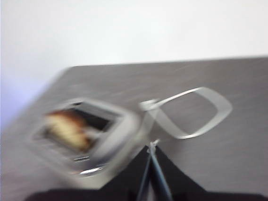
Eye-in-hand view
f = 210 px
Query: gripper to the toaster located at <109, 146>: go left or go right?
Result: left
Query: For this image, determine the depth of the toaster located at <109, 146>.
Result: 0.39 m
